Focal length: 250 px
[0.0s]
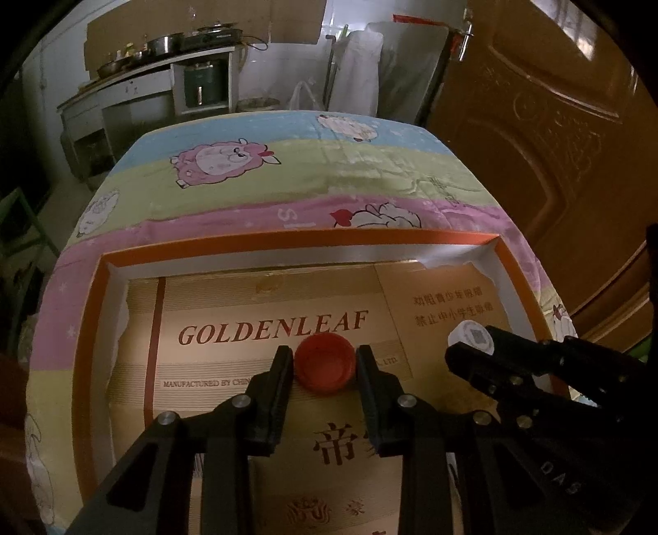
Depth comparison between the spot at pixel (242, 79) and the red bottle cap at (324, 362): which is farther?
the spot at pixel (242, 79)
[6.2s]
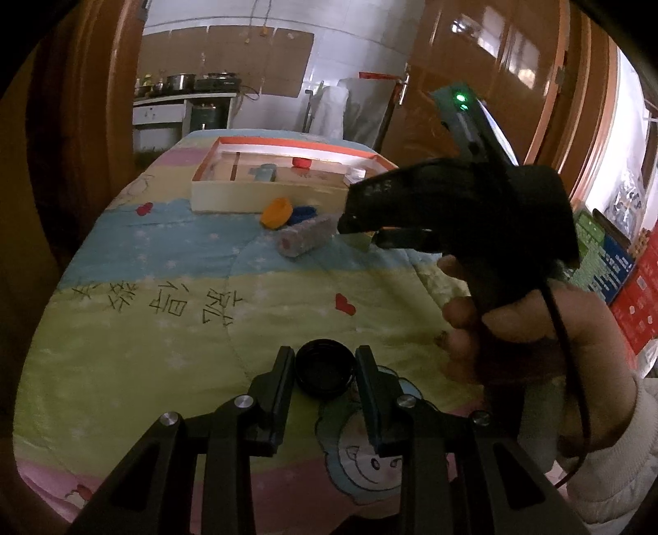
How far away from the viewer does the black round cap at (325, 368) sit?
121 mm
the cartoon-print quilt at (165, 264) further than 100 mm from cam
yep
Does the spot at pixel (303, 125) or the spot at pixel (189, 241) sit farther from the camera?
the spot at pixel (303, 125)
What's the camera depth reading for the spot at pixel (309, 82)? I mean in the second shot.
1618 mm
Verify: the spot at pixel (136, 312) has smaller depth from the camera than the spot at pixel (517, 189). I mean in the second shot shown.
nope
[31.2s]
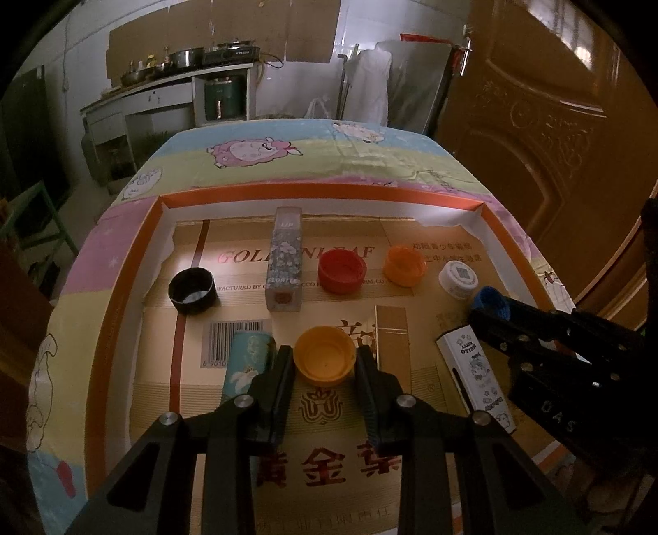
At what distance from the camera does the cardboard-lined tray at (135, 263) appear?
129 mm
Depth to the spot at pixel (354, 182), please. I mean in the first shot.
232 mm
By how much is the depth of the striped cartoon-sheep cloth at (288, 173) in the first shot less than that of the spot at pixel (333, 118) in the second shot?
1066 mm
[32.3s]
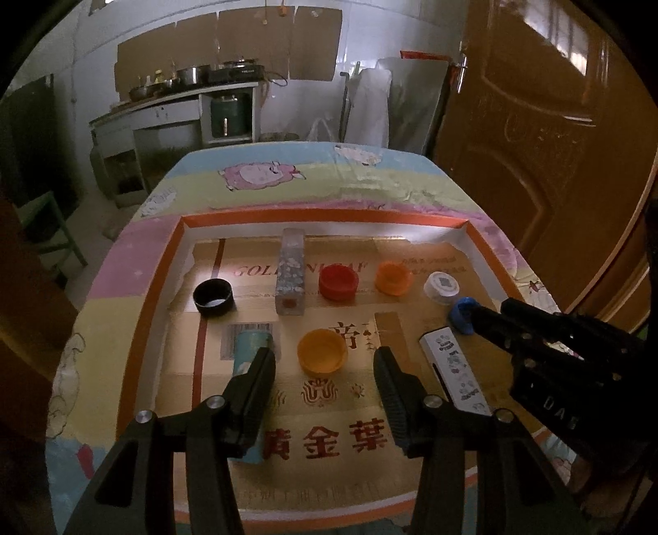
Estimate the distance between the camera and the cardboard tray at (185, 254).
202 mm
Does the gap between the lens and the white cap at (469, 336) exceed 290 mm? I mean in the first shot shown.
nope
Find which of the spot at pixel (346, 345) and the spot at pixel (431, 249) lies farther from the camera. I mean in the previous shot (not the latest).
the spot at pixel (431, 249)
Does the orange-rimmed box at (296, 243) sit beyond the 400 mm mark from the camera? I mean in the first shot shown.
nope
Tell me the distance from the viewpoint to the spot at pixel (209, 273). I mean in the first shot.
151 mm
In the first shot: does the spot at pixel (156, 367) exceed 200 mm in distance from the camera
nope
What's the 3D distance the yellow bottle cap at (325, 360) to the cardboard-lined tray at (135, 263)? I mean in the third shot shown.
133 mm
